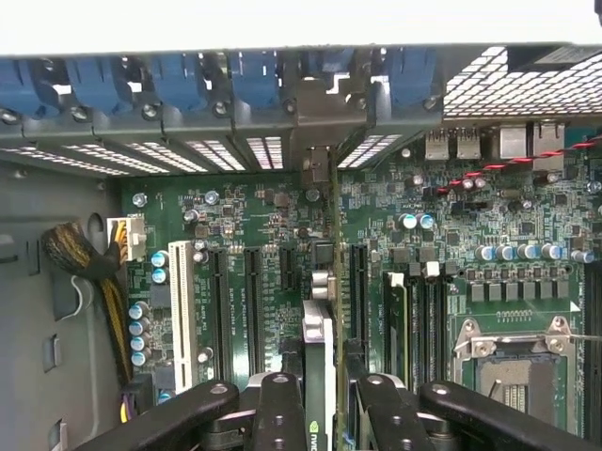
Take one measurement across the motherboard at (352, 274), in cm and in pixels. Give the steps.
Physical size ≈ 26.6 cm
Endpoints: (145, 258), (583, 292)
Apparent size = √((583 - 145)² + (292 - 258)²) = 439 px
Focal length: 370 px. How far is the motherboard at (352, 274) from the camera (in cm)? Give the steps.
Depth = focal length × physical size / apparent size = 370 × 26.6 / 439 = 22.4 cm
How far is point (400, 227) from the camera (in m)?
0.22
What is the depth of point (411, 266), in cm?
20.3
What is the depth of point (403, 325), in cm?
20.0
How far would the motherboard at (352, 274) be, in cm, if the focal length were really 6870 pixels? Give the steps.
Depth = focal length × physical size / apparent size = 6870 × 26.6 / 439 = 416.3 cm
